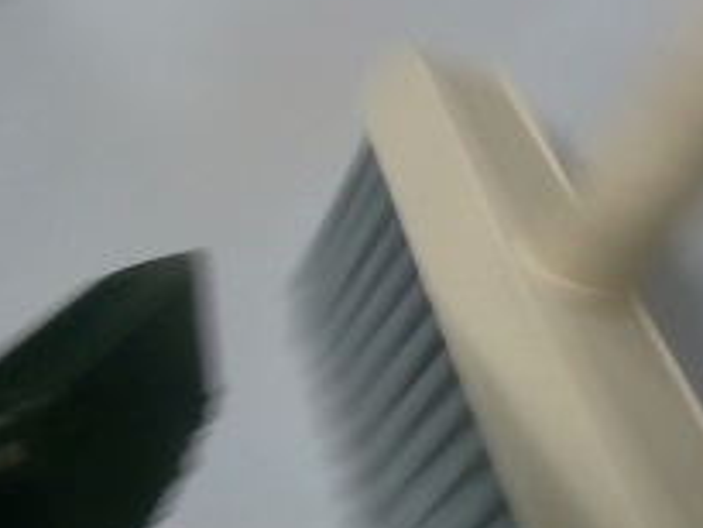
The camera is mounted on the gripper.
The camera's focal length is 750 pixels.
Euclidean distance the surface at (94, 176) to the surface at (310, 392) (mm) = 153
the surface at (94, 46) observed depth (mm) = 376
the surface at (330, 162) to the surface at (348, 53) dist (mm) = 55
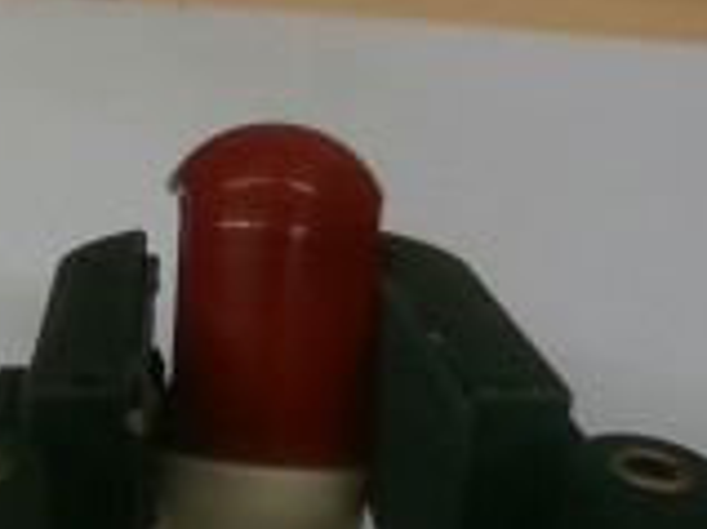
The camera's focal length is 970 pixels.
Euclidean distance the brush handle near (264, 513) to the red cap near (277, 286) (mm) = 20
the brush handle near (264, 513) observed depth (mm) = 85
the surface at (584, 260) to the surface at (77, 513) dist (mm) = 198
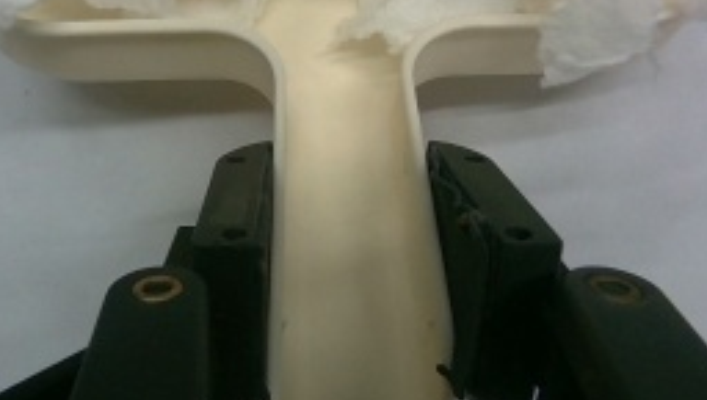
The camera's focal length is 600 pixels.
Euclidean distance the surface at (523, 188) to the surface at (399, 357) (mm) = 69
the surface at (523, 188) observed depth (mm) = 144
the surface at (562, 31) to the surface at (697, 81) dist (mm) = 76
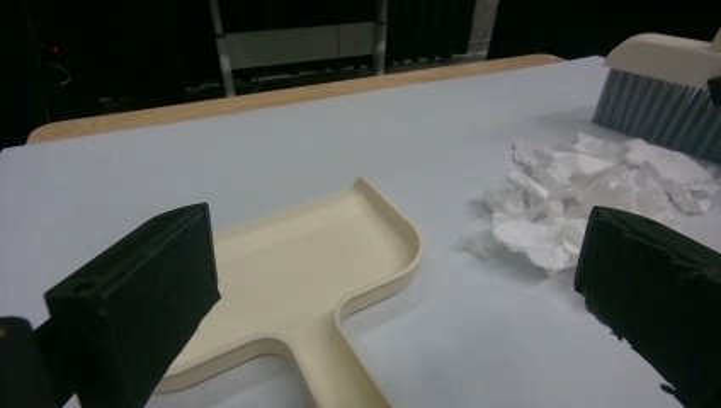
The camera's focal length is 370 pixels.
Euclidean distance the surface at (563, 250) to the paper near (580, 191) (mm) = 55
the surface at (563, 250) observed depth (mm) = 222
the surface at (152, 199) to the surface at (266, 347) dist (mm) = 164
